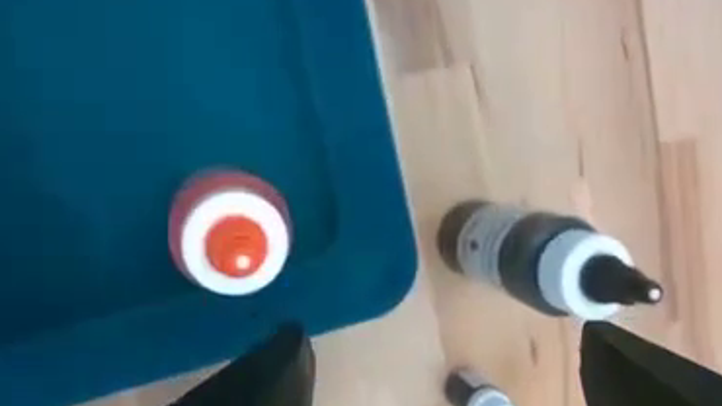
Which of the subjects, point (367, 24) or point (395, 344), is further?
point (395, 344)

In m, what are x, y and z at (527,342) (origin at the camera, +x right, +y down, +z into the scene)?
(0.081, 0.067, 0.297)

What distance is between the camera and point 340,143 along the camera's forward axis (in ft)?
0.809

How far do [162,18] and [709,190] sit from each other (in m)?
0.272

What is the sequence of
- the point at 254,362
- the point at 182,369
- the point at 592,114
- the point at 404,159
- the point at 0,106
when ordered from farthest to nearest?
1. the point at 592,114
2. the point at 404,159
3. the point at 0,106
4. the point at 182,369
5. the point at 254,362

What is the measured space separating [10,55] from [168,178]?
0.225 ft

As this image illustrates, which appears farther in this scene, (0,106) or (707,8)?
(707,8)

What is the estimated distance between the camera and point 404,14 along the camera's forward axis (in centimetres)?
27.0

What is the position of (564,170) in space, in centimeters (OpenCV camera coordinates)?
(9.7, -1.5, 29.5)

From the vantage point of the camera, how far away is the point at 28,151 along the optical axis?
23.7cm

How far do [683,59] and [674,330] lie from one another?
0.454 ft

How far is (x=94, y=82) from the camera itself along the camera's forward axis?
241mm

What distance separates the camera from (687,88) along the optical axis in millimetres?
309

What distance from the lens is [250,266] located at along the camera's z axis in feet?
0.518

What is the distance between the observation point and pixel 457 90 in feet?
0.914

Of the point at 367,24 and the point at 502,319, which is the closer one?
the point at 367,24

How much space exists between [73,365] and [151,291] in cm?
4.9

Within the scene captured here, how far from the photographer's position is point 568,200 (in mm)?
297

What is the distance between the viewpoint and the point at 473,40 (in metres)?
0.279

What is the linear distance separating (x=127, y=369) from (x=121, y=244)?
0.067 metres

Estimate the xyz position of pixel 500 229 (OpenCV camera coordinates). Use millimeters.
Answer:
(52, 10, 232)

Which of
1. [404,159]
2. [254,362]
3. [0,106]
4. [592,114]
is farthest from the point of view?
[592,114]

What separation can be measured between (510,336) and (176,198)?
0.591 feet
